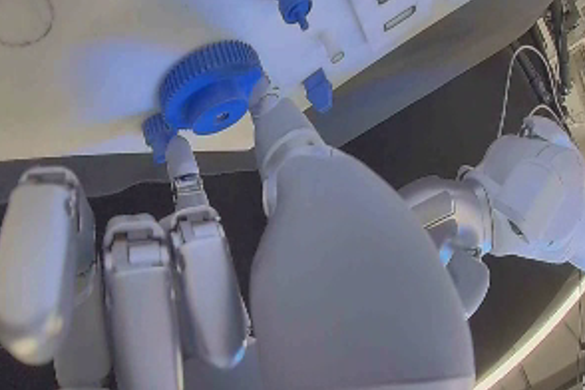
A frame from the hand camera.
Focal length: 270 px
[INFO] width of the blue gear at pixel 203,92 in scene (centimetres): 5.6
